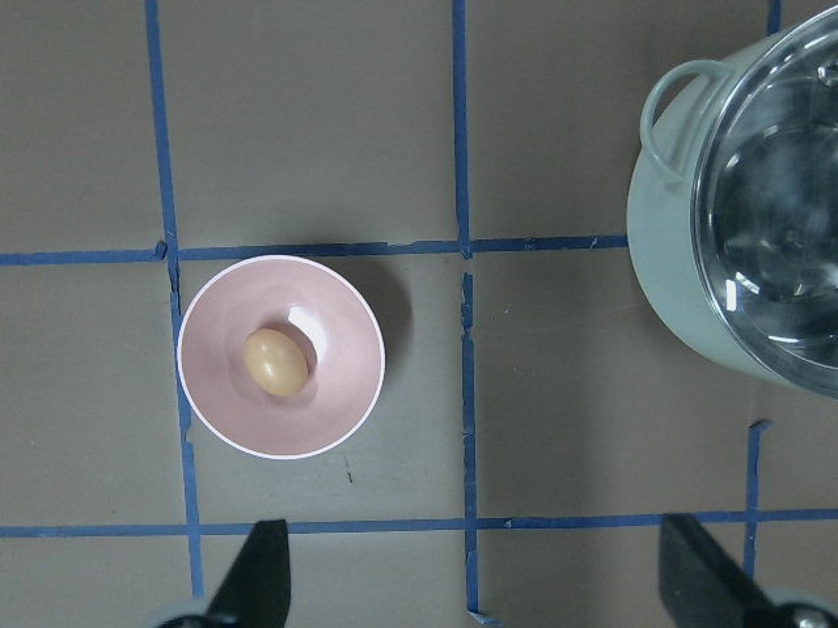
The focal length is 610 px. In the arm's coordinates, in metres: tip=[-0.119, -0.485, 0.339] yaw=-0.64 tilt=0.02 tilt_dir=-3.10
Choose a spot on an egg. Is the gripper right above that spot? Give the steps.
Egg: pixel (275, 360)
Spot straight below the gripper: (445, 335)
Error right in the image ≈ -0.134 m
Error up in the image ≈ -0.015 m
Image right, in the arm's axes = (cos(yaw), sin(yaw)) = (cos(-0.64), sin(-0.64)) = (0.802, -0.597)
Image up, in the arm's axes = (-sin(yaw), cos(yaw)) = (0.597, 0.802)
Move = error right * image right + error up * image up = -0.134 * (0.802, -0.597) + (-0.015) * (0.597, 0.802) = (-0.116, 0.068) m
Target = tip + move = (-0.119, -0.485) + (-0.116, 0.068) = (-0.235, -0.417) m
Distance to move = sqrt((-0.116)^2 + 0.068^2) = 0.134 m
Lined up (within 0.02 m)? 0.134 >= 0.02, so no
